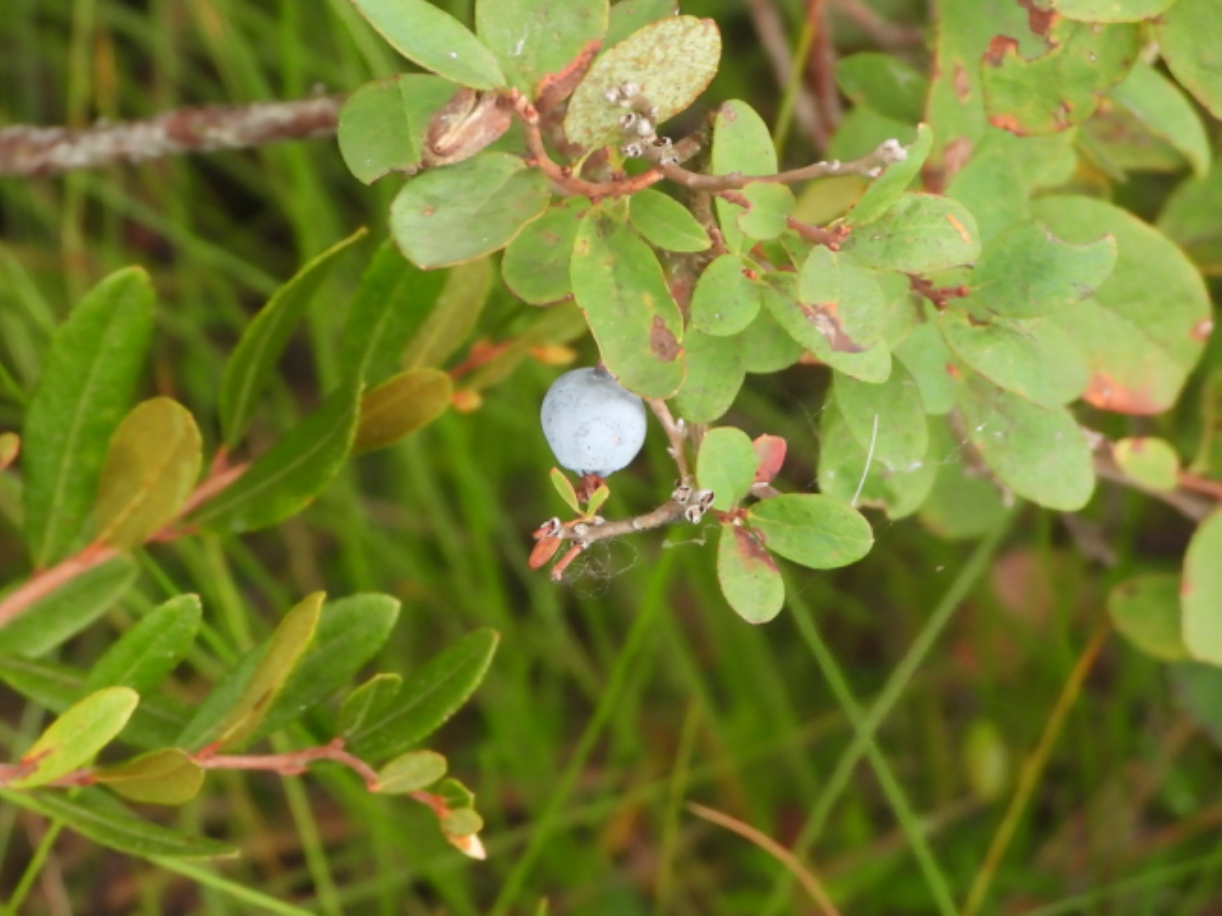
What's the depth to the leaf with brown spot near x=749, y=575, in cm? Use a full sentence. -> In camera coordinates, the leaf with brown spot near x=749, y=575 has a depth of 16 centimetres.
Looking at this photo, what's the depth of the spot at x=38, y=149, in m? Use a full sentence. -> The spot at x=38, y=149 appears at a camera distance of 0.21 metres.
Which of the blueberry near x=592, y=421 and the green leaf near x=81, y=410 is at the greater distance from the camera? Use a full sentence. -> Of the blueberry near x=592, y=421 and the green leaf near x=81, y=410, the one farther from the camera is the green leaf.
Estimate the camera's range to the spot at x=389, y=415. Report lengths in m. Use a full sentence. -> The distance from the camera to the spot at x=389, y=415 is 0.18 metres.
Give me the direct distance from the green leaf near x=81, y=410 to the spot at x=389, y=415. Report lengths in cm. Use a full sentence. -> The green leaf near x=81, y=410 and the spot at x=389, y=415 sit about 3 centimetres from each other.
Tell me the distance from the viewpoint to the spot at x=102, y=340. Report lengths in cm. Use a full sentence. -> Looking through the camera, the spot at x=102, y=340 is about 18 centimetres away.
